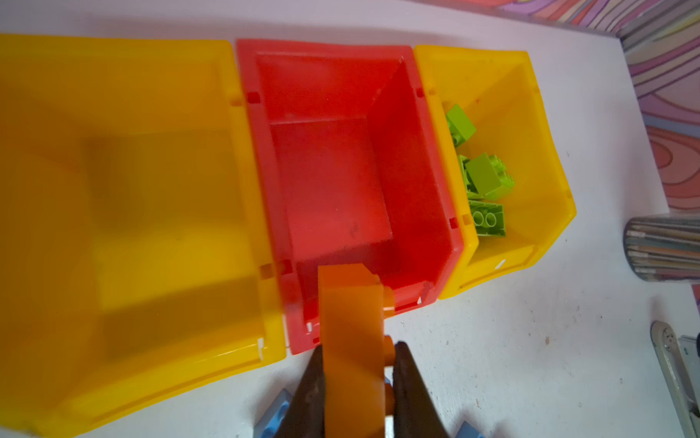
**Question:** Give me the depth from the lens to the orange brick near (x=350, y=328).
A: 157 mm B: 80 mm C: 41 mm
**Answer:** B

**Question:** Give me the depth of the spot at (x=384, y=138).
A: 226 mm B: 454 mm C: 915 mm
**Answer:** A

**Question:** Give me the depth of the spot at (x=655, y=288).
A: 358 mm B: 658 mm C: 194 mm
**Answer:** A

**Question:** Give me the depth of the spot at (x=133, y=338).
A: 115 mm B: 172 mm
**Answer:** B

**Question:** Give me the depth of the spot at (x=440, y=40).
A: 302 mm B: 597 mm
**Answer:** A

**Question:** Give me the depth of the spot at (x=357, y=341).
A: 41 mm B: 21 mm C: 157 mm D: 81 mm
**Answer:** D

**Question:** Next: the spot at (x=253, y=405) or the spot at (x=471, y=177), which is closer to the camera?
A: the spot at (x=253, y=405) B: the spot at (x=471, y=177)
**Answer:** A

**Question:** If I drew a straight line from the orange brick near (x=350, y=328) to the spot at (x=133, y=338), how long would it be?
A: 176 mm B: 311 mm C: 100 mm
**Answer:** A

